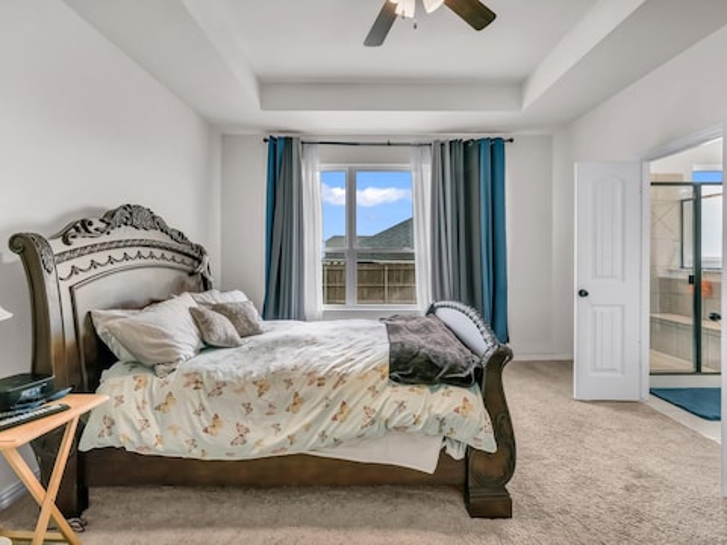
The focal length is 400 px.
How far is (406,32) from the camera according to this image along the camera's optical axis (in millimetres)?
2957

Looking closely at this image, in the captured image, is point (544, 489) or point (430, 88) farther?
point (430, 88)

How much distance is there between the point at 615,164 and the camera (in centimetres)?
333

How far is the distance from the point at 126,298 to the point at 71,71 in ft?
4.41

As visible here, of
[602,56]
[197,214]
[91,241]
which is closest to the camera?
[91,241]

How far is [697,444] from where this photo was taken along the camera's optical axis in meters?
2.60

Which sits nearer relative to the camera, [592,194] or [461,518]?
[461,518]

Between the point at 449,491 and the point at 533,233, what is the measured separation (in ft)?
10.7

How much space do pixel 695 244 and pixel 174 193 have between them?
5051mm

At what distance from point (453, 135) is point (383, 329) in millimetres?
2580

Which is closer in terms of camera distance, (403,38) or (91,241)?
(91,241)

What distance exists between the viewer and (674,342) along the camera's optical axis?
13.5ft

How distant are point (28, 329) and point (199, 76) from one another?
2.15 metres

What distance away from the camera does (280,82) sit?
3734 millimetres

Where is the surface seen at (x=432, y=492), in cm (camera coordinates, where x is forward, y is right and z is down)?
(204, 35, 112)

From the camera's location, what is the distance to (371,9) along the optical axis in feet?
8.84

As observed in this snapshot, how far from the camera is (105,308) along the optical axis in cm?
228

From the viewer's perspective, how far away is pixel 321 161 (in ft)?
14.7

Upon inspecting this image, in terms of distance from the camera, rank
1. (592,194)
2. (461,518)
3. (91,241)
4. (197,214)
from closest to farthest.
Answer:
1. (461,518)
2. (91,241)
3. (592,194)
4. (197,214)

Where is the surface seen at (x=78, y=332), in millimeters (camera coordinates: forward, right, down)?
(2006, -1435, 299)

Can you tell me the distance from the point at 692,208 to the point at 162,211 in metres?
5.06

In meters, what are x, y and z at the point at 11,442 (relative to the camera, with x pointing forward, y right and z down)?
(1.26, -1.11, 0.54)

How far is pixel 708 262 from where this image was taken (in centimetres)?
413
